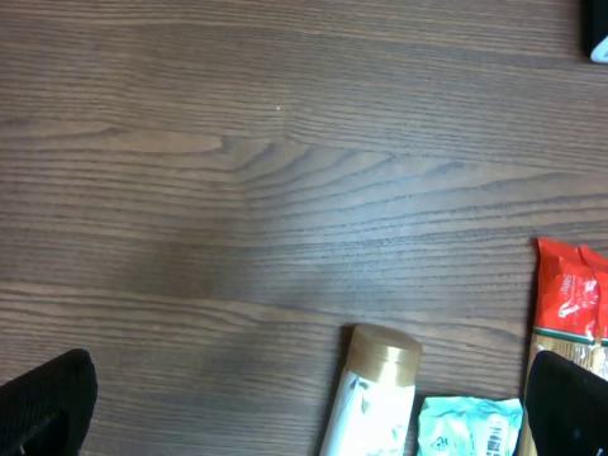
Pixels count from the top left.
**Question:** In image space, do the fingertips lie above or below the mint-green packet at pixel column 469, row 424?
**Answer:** Above

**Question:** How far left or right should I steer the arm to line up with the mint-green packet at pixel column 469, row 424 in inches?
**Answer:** Right: 4.5 in

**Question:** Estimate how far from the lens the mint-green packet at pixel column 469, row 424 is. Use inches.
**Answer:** 11.1 in

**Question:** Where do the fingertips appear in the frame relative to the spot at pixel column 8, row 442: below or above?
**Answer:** Above

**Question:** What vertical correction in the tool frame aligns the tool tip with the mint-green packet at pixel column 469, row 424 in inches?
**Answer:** Down: 6.9 in

